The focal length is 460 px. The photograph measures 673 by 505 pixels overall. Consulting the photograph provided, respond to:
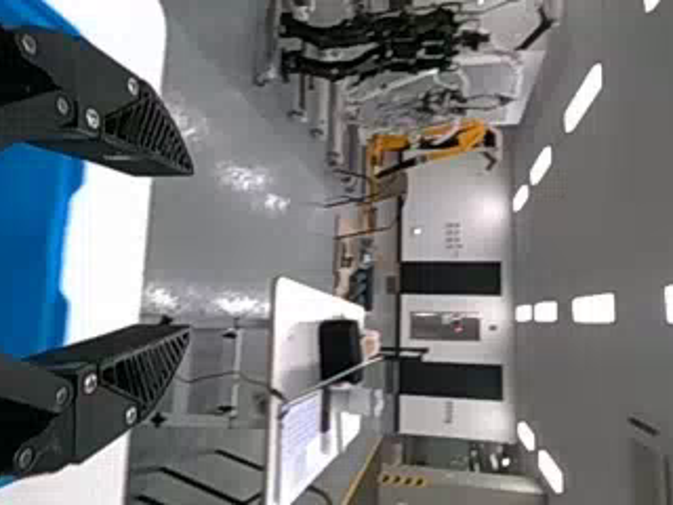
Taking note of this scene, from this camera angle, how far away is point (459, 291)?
29.742 feet

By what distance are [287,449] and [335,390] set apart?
0.437 metres

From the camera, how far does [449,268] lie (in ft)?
29.921

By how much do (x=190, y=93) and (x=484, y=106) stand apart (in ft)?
8.732

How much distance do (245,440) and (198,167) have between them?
154.2 cm

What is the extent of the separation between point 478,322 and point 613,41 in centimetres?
579.7

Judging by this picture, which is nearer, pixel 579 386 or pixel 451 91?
pixel 451 91

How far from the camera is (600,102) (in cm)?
470.0

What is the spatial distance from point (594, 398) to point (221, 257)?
445.7 cm

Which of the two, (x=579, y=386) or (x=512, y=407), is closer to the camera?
(x=579, y=386)

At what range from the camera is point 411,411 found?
9.408 meters

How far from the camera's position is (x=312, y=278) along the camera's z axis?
3.870 metres

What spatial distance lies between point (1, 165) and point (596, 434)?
5.660 metres

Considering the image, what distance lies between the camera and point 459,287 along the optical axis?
9.068 metres

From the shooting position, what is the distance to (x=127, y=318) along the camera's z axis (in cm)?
51.5

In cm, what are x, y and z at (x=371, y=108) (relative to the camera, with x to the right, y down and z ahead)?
(38.8, -161.2, 507.0)

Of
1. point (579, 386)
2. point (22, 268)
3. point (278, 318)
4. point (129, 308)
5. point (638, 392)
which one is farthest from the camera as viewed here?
point (579, 386)

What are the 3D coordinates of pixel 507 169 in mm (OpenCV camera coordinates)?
(3335, -1620, 8796)

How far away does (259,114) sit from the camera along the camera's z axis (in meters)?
2.807

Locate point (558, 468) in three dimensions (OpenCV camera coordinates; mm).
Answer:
(3044, 2964, 6174)

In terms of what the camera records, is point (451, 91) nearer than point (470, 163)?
Yes

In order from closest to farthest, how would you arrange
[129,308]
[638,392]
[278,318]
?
[129,308] < [278,318] < [638,392]

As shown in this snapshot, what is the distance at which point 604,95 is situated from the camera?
14.965ft
